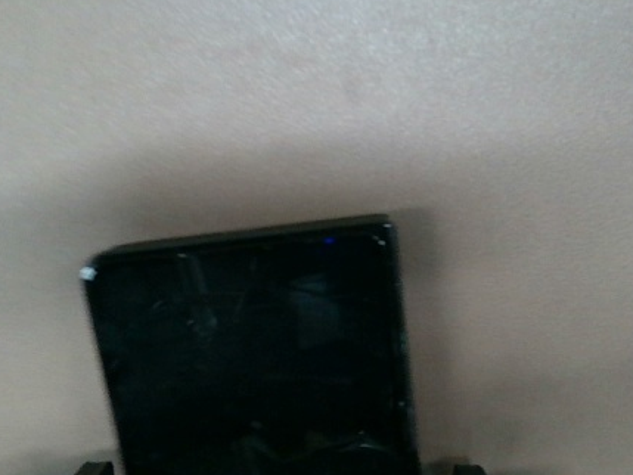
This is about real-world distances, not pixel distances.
> Please give distance of the spot at 565,310 from the spot at 77,354. Reply in plain English.
Straight line: 11.8 centimetres.
> How far away from the viewer does the spot at 77,354 sit? Reply in plain English.
Around 13.9 centimetres.
> how far away is the spot at 306,148 from the camera in this shot
Reply in plain English.
It's 12.8 centimetres away.
